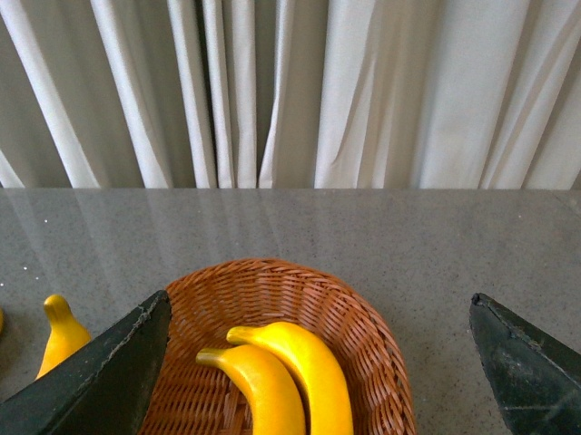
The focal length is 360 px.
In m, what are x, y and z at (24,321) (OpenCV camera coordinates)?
(-0.298, 0.112, 0.400)

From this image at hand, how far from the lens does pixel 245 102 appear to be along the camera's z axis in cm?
55.5

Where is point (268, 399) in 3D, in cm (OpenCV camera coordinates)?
(-1.7, 13.1, 26.4)

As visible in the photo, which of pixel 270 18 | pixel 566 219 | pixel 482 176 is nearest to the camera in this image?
pixel 270 18

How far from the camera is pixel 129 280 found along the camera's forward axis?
455mm

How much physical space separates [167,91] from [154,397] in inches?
18.42

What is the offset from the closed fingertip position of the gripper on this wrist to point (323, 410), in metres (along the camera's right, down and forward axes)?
(0.015, 0.112, 0.153)

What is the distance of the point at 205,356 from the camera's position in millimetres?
325

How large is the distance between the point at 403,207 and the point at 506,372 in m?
0.53

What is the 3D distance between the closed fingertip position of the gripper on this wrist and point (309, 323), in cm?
27.6

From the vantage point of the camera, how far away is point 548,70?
19.53 inches

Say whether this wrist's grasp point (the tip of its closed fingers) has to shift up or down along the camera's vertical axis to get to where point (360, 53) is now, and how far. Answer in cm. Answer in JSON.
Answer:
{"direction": "up", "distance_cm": 25.1}

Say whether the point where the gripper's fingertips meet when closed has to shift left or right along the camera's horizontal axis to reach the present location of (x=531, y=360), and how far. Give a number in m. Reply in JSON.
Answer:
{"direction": "right", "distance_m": 0.044}

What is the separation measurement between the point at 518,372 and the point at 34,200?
750 mm

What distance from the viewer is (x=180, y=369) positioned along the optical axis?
336 mm

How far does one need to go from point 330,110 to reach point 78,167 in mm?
460

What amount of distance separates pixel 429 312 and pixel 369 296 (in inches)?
2.70

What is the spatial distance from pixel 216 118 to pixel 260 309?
336mm

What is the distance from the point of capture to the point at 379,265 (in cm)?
47.2

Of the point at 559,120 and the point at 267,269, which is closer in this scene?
the point at 267,269

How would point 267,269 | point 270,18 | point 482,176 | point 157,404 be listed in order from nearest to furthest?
1. point 157,404
2. point 267,269
3. point 270,18
4. point 482,176

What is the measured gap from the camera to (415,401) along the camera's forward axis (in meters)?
0.32

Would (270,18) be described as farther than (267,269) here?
Yes

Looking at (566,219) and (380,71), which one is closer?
(380,71)

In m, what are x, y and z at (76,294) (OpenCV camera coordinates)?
(-0.260, 0.089, 0.435)

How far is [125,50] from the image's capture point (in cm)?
52.4

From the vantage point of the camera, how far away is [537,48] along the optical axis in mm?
485
